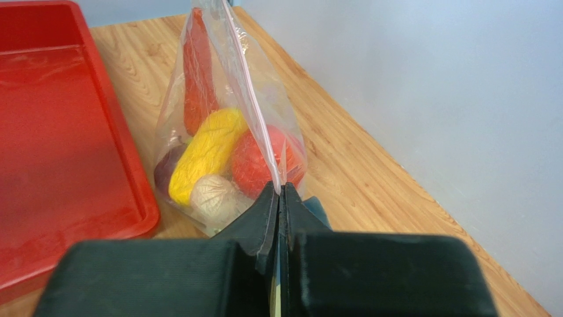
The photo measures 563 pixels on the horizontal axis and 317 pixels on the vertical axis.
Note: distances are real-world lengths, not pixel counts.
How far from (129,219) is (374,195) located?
0.38m

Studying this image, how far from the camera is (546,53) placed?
0.33 meters

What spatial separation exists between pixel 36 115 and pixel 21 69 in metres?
0.11

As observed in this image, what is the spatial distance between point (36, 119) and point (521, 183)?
27.69 inches

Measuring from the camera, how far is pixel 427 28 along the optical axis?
1.354ft

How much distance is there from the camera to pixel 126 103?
1.542 feet

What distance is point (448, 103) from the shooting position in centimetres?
42.9

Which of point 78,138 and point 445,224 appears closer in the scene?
point 78,138

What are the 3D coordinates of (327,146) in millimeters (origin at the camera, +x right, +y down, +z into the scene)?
(92, -20, 523)

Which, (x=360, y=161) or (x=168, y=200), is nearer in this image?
(x=168, y=200)

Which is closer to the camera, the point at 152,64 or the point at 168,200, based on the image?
the point at 168,200

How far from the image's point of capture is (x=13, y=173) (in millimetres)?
361

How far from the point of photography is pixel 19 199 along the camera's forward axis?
34.5 cm

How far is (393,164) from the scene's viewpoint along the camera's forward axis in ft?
1.76

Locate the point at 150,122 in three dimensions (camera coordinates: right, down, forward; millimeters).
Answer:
(-207, -58, 461)

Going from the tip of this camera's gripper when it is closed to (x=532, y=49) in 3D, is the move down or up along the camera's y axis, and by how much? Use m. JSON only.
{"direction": "up", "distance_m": 0.146}

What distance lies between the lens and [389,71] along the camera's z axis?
0.48m

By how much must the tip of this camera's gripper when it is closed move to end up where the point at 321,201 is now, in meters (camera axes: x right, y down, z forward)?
(0.070, 0.053, 0.303)

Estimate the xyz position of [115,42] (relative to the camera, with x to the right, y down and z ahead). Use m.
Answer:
(-0.315, -0.223, 0.546)

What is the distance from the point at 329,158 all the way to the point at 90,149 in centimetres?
37.5

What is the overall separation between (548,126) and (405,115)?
0.19 meters

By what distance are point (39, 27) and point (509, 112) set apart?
2.382 ft

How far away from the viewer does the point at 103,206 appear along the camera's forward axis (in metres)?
0.36

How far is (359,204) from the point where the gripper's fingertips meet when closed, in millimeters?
349

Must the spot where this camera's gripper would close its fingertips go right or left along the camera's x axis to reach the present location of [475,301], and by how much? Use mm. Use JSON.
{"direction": "right", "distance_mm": 21}

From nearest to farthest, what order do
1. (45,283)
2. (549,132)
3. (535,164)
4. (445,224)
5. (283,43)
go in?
1. (45,283)
2. (549,132)
3. (535,164)
4. (445,224)
5. (283,43)

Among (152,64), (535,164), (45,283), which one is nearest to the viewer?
(45,283)
